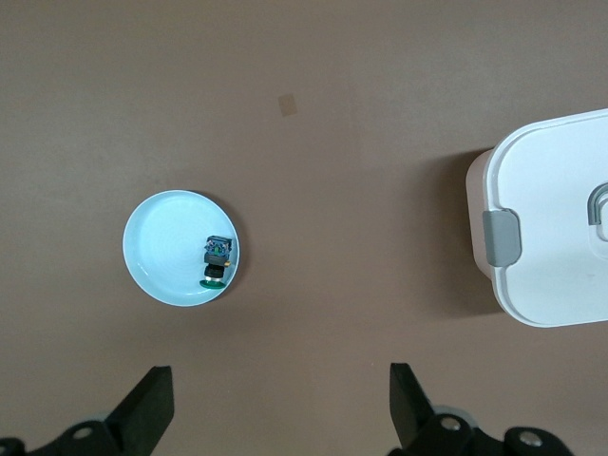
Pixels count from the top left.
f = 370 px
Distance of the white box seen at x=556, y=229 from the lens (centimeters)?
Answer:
Approximately 40.4 centimeters
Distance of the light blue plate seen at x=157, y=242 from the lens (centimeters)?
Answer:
Approximately 58.7 centimeters
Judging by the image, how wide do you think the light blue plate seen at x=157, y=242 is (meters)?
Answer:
Approximately 0.186 meters
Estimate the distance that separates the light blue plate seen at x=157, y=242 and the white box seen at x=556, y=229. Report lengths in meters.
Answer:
Approximately 0.547 meters
